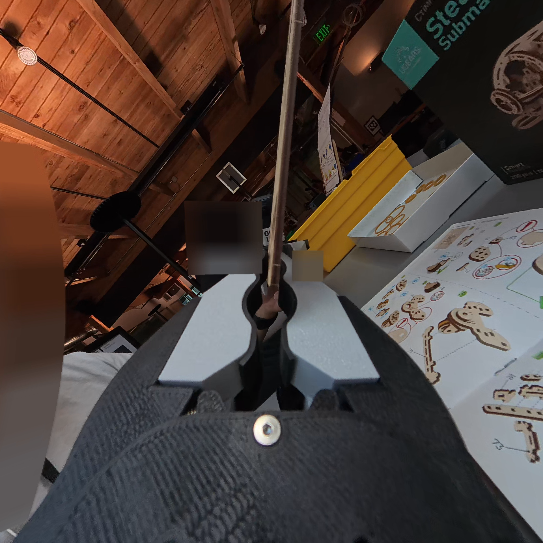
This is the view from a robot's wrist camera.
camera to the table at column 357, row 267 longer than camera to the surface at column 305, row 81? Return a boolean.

False

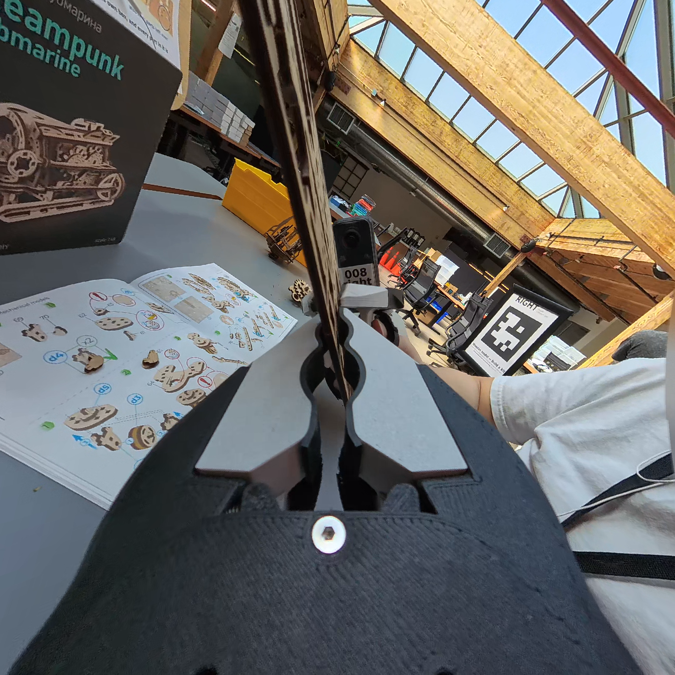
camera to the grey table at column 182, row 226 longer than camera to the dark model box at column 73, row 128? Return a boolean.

True

